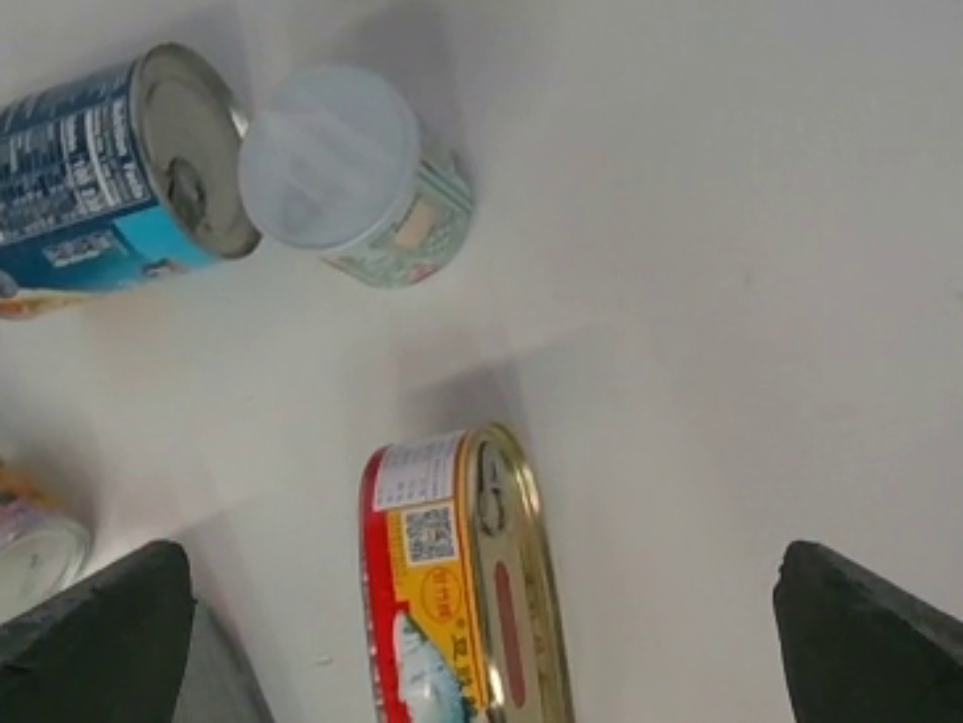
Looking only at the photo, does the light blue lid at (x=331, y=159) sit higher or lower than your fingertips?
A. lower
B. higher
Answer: B
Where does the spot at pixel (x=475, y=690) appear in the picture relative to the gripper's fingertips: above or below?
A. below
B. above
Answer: A
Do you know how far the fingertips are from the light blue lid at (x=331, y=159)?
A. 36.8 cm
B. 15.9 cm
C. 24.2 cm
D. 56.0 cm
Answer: C
